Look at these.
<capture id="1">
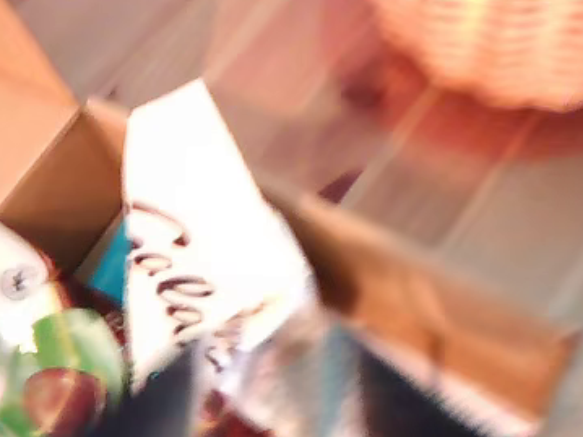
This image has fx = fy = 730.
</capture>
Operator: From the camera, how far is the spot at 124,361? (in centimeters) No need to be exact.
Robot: 27 centimeters
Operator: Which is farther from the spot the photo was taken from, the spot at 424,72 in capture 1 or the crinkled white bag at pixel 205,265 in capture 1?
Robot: The spot at 424,72 in capture 1
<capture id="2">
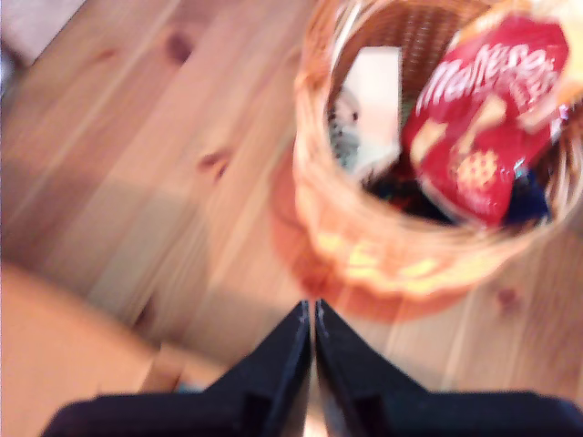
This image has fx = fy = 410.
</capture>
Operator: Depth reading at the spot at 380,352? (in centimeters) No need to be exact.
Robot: 32 centimeters
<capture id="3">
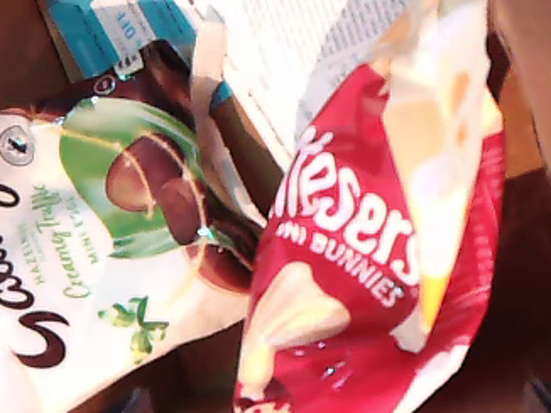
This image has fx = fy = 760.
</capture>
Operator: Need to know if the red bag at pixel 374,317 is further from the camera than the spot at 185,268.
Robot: No
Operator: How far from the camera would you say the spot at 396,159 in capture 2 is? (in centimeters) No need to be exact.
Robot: 29 centimeters
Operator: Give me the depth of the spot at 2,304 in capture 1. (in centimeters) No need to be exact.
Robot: 27 centimeters
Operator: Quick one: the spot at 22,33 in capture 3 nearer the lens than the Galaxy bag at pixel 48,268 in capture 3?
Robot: No
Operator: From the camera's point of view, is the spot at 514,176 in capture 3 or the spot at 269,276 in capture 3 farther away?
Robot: The spot at 514,176 in capture 3
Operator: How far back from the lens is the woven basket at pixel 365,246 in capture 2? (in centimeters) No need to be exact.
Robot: 27 centimeters
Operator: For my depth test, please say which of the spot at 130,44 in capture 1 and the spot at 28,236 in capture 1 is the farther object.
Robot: The spot at 130,44 in capture 1
